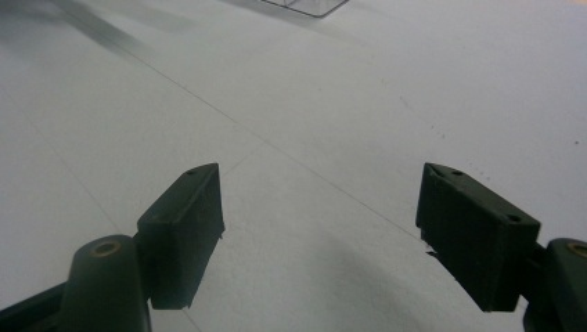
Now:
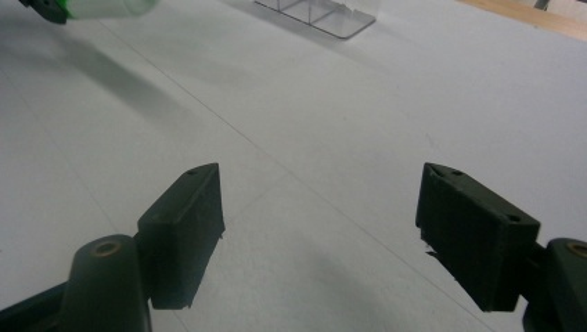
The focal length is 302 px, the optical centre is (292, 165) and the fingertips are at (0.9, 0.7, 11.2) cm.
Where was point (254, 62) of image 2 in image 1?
[231, 46]
